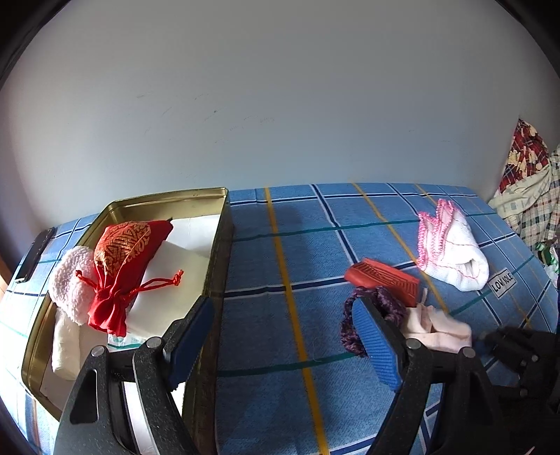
### Is the point at (385, 233) farther from the camera than the point at (395, 199)? (yes/no)
no

### Say the depth of the point at (365, 217).
around 290 millimetres

### How far is the point at (222, 281) from me, looking through this camera?
around 189 millimetres

### How far is it from the point at (352, 253) over to the point at (395, 199)?
around 171 millimetres

### farther from camera: the point at (352, 253) or the point at (208, 160)?
the point at (208, 160)

### Quick one: depth of the point at (347, 343)?
around 145 millimetres

